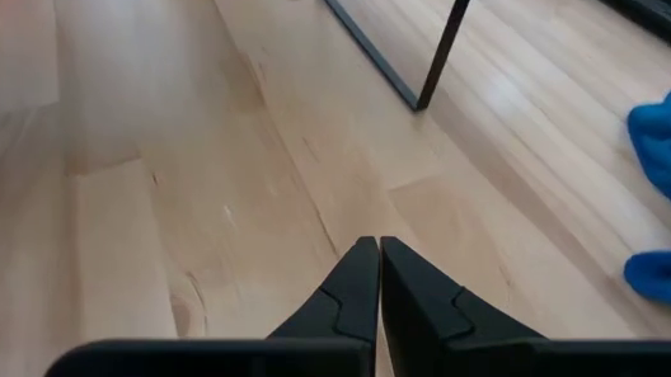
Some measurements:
the surface at column 280, row 156 z distance from camera (metres)	0.283
the surface at column 637, row 92 observed depth (metres)	0.351
the surface at column 450, row 113 depth (metres)	0.320
distance from camera to the surface at column 13, row 75 (metres)	0.321
closer one (the surface at column 32, row 220, the surface at column 116, row 39)	surface at column 32, row 220
est. distance the surface at column 32, row 220 to the surface at column 280, row 156 (metres)	0.150
